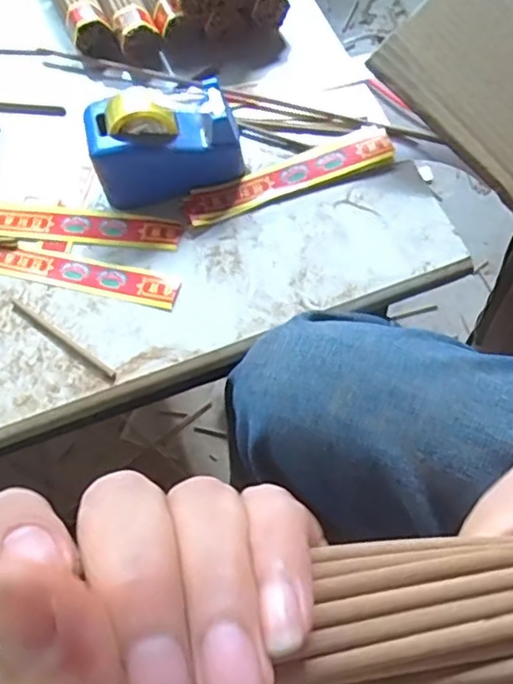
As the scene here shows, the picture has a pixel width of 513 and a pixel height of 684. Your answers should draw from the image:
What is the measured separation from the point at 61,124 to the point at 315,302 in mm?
252

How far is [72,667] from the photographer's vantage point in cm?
9.3

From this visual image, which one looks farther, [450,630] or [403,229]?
[403,229]

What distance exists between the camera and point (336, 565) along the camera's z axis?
0.432ft

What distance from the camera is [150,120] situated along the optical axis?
414 mm

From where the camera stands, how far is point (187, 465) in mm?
813

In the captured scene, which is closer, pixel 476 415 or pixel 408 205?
pixel 476 415

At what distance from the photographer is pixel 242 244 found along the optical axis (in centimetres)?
42.6

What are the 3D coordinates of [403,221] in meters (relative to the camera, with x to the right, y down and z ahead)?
(0.100, -0.082, 0.421)

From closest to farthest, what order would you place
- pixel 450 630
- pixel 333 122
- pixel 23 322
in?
pixel 450 630 < pixel 23 322 < pixel 333 122

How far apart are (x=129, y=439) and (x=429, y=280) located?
54.1cm

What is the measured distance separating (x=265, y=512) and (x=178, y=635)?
33 millimetres

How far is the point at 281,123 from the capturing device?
18.44 inches

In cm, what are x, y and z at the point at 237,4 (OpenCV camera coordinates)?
(-1.4, -25.8, 48.6)

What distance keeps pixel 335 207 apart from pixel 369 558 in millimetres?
330

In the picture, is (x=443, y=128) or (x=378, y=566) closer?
(x=378, y=566)

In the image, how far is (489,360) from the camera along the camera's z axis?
1.112 feet

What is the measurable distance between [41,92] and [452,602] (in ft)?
1.635

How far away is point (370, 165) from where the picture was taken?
0.438 metres

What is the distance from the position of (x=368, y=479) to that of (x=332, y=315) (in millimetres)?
105

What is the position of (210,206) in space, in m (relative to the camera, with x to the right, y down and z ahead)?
(-0.032, -0.094, 0.436)

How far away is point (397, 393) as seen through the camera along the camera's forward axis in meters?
0.318

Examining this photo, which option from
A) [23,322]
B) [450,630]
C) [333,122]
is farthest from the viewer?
[333,122]
